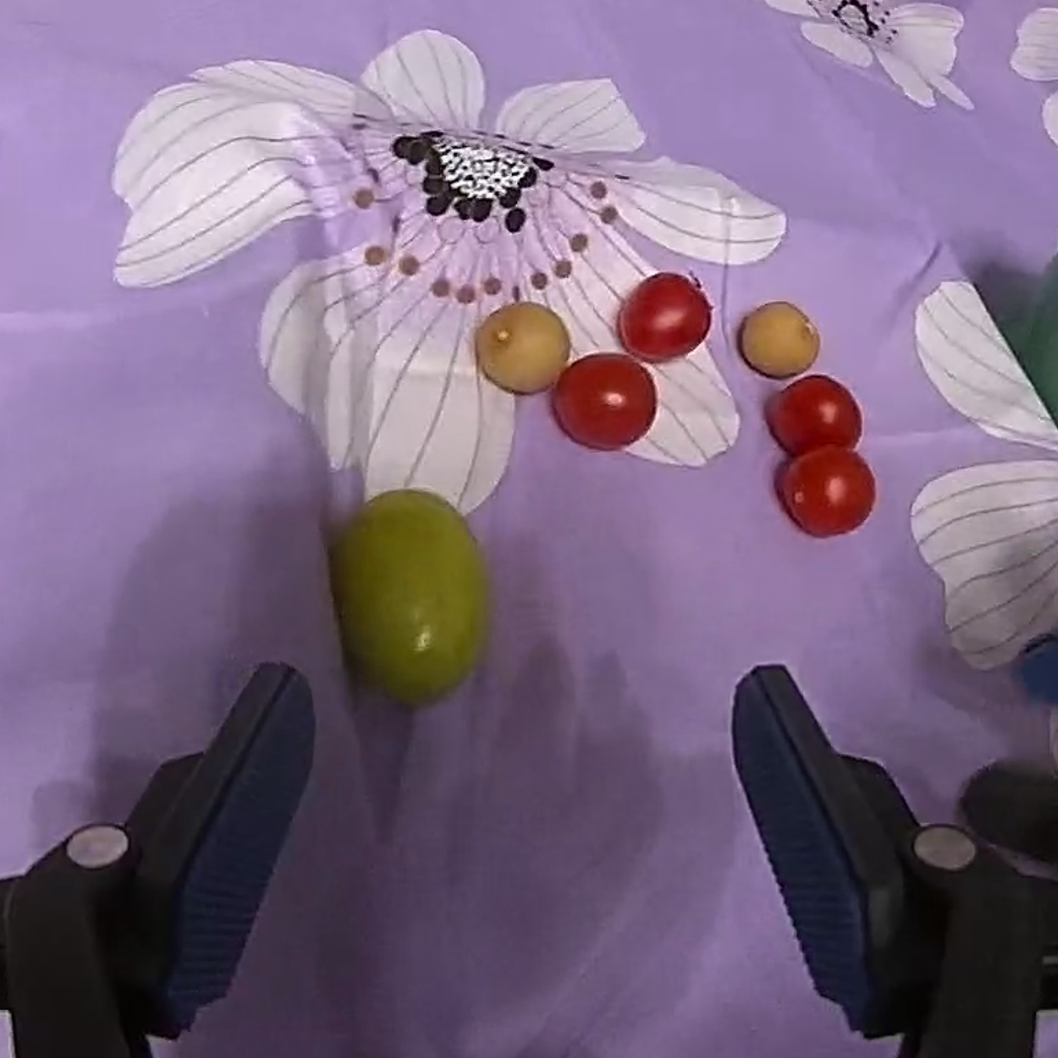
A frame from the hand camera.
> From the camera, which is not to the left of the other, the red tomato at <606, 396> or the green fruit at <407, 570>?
The red tomato.
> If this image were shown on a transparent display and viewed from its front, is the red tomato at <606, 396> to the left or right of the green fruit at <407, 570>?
Right.
